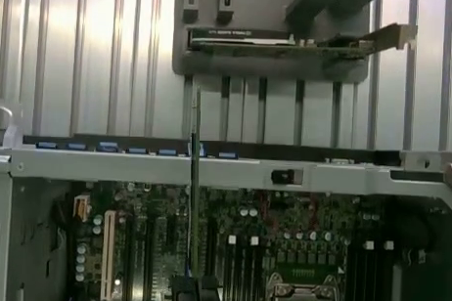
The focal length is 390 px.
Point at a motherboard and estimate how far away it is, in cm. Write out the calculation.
Pixel: (290, 255)
Edges: (69, 251), (390, 272)
Size in the image = sqrt((390 - 69)^2 + (272 - 251)^2) = 322 px
True size: about 32.6 cm
Distance = focal length * true size / size in the image = 390 * 32.6 / 322 = 39.5 cm
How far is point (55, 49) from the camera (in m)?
0.408
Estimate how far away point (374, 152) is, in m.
0.394
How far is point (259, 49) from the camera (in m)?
0.342
